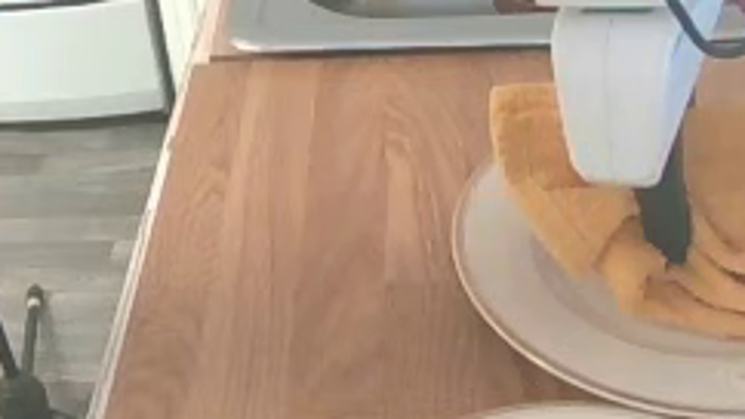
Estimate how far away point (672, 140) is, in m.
0.580
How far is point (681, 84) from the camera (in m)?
0.554
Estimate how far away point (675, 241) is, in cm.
62.1
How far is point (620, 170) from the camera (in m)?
0.511
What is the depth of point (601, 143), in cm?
50.9
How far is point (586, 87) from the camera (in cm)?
50.4
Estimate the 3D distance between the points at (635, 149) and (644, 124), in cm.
1.3
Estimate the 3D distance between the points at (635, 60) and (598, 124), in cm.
3.3
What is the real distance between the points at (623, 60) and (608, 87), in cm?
1.4
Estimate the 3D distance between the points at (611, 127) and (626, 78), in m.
0.024
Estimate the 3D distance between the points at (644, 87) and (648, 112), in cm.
1.1
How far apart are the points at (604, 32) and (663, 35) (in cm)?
2.3
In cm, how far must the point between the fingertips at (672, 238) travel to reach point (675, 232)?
1.9
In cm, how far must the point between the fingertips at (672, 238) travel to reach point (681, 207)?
3.7
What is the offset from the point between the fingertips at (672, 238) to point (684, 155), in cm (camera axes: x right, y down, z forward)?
-0.5, -4.7, -3.4
